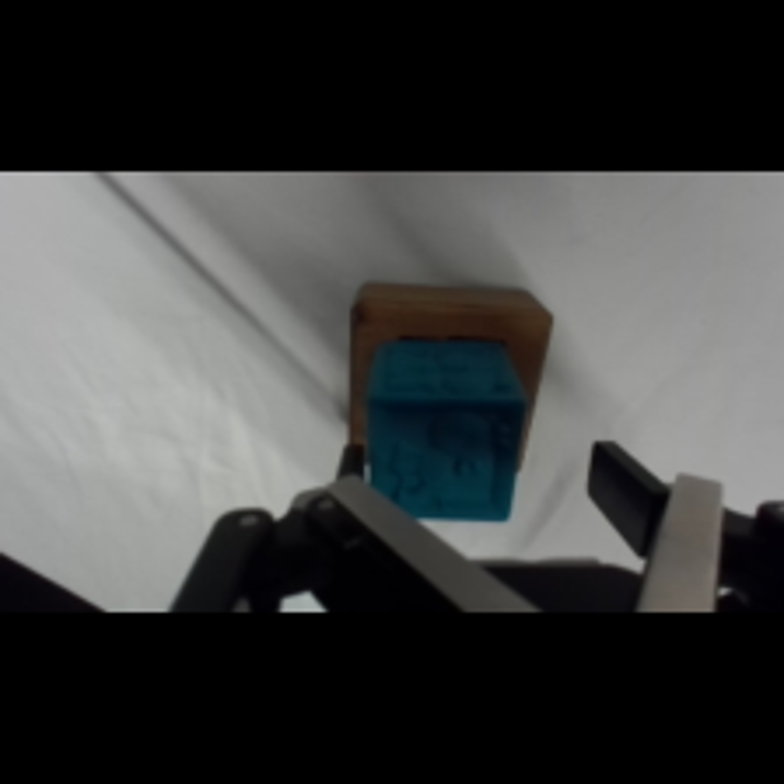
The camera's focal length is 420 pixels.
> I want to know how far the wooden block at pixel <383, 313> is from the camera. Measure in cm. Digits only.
18
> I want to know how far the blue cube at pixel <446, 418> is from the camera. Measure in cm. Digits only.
14
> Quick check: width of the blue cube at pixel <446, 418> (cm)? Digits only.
5
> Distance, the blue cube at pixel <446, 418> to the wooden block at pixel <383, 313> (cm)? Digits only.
6
